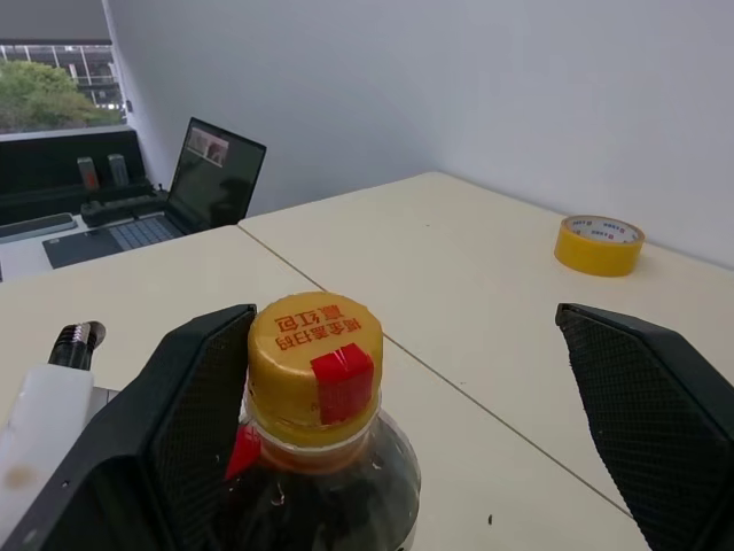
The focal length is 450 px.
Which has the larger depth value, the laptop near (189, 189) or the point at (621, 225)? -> The laptop near (189, 189) is further away.
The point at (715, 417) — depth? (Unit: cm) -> 6.0 cm, roughly.
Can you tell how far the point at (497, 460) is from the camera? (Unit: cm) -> I'd estimate 27.9 cm.
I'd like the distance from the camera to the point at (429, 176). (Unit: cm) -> Roughly 79.6 cm.
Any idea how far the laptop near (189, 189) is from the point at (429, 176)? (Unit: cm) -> Approximately 49.1 cm.
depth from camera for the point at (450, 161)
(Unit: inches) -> That's 30.7 in.
